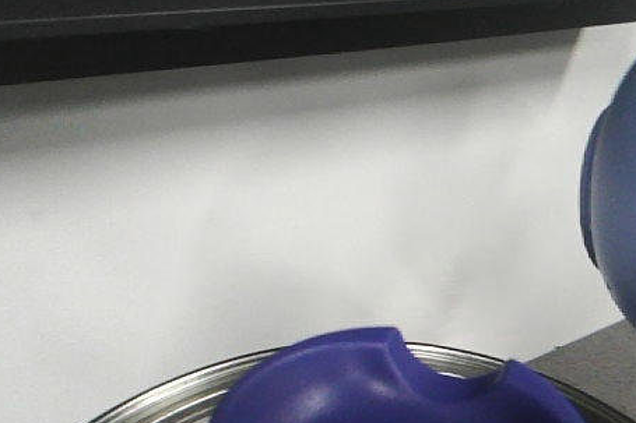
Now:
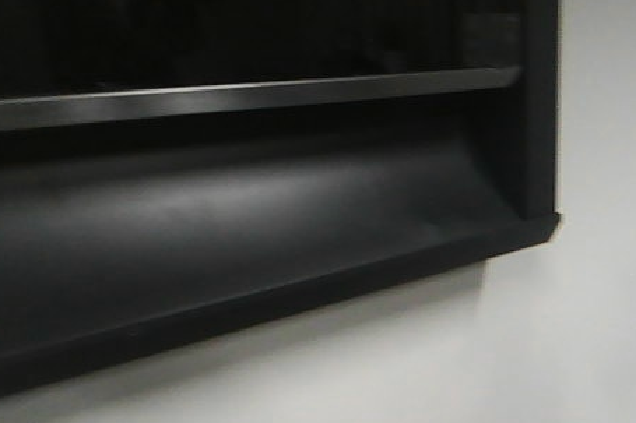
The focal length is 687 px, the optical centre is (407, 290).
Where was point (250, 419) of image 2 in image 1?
[300, 186]
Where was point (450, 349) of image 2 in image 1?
[518, 143]
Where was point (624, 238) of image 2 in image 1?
out of view
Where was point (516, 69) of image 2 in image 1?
out of view
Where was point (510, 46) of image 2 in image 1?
out of view
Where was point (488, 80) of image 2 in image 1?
out of view
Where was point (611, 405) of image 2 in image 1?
out of view
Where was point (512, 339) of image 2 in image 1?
[582, 143]
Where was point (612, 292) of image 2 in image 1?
out of view
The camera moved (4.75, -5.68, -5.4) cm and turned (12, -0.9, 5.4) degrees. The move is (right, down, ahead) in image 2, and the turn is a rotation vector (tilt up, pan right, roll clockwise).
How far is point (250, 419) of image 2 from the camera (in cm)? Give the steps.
Match in image 1: (300, 186)
Lens distortion: small
With the camera's turn undone = (300, 186) rotated by (-12, 0.9, -5.4) degrees = (309, 340)
Parallax in y = 340 - 419 = -79 px
Pixels from centre = 340 - 290 = 50 px
Depth = (focal length · move down - pixels from centre · move ahead) / parallax = (687 · (-5.68) - 50 · (-5.4)) / (-79) = (-3902.16 - (-270)) / (-79) = -3632.16 / (-79) = 46.0 cm
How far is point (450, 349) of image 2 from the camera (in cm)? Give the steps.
Match in image 1: (518, 143)
Lens distortion: small
With the camera's turn undone = (518, 143) rotated by (-12, 0.9, -5.4) degrees = (519, 279)
Parallax in y = 279 - 349 = -70 px
Pixels from centre = 279 - 290 = -11 px
Depth = (focal length · move down - pixels from centre · move ahead) / parallax = (687 · (-5.68) - (-11) · (-5.4)) / (-70) = (-3902.16 - 59.4) / (-70) = -3961.56 / (-70) = 56.6 cm
